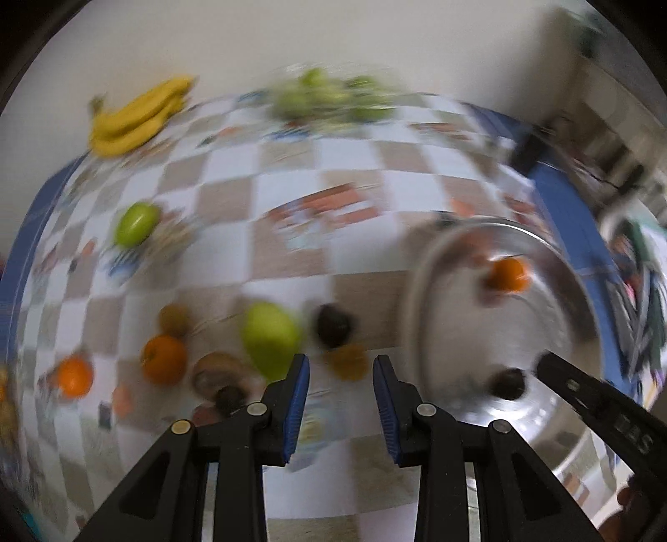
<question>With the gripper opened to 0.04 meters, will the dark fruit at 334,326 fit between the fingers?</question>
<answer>Yes</answer>
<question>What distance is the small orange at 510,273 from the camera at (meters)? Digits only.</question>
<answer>0.177</answer>
